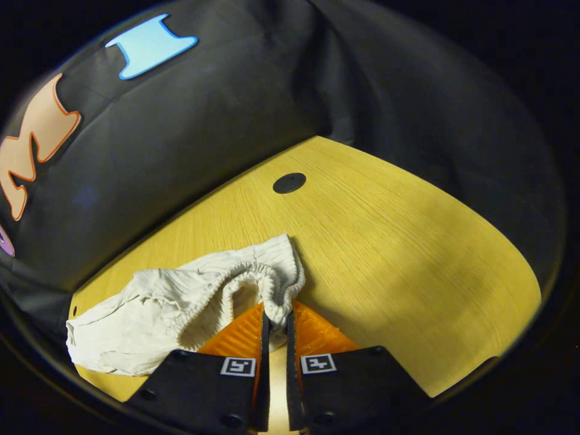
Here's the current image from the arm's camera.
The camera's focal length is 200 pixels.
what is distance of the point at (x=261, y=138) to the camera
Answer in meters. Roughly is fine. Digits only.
0.35

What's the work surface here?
It's a light yellow wood-grain tabletop.

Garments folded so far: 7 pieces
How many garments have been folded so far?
7 pieces

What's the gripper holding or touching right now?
the gathered edge of a white garment

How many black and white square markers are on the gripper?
two

